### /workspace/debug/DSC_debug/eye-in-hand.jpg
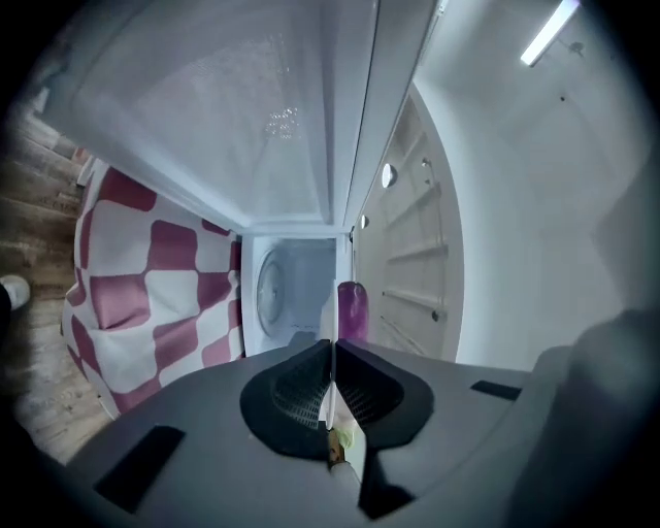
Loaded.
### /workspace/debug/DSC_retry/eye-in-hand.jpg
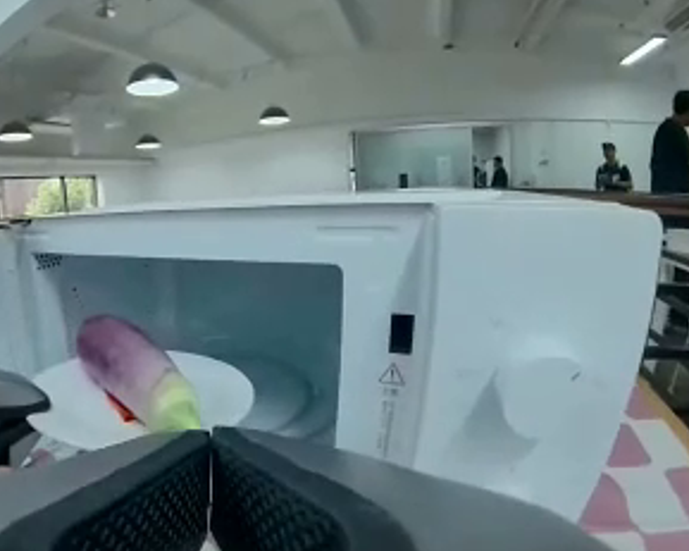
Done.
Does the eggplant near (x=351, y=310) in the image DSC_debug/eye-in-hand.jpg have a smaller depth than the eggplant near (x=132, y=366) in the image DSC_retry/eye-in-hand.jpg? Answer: yes
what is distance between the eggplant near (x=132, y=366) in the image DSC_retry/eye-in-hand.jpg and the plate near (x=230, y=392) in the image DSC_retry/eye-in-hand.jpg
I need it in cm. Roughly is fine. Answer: 7 cm
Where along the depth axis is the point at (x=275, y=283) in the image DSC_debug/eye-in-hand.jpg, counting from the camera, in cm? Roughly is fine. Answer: 44 cm
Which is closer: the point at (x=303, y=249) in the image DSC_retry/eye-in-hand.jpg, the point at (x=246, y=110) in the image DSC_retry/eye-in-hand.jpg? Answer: the point at (x=303, y=249) in the image DSC_retry/eye-in-hand.jpg
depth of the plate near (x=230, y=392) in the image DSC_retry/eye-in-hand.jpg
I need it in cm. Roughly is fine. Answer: 23 cm
